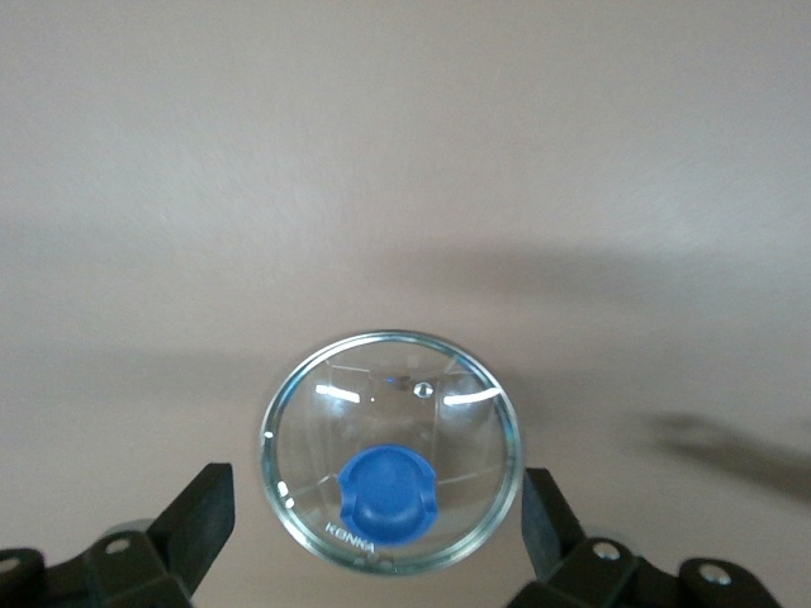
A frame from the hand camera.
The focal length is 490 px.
Input: How wide is the lid at 359,484, so I know how far to open the claw?
Output: 17.4 cm
